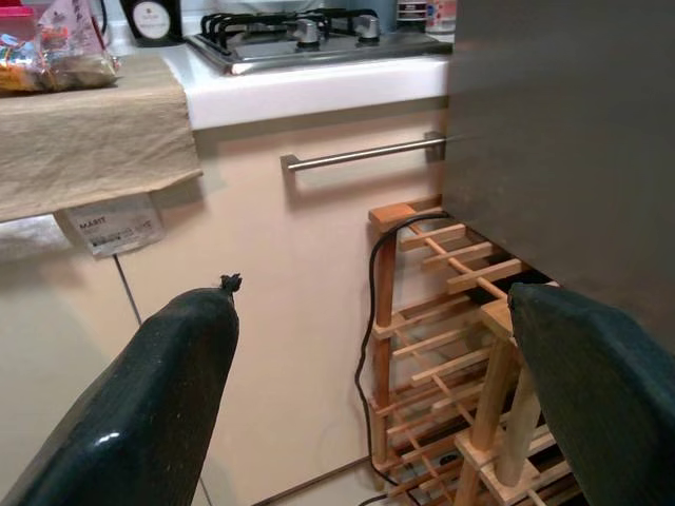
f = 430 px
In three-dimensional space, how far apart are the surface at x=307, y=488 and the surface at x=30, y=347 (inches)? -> about 23.0 in
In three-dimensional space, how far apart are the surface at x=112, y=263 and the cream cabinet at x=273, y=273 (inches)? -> about 6.7 in
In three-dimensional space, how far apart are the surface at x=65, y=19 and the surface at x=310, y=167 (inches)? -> about 9.6 in
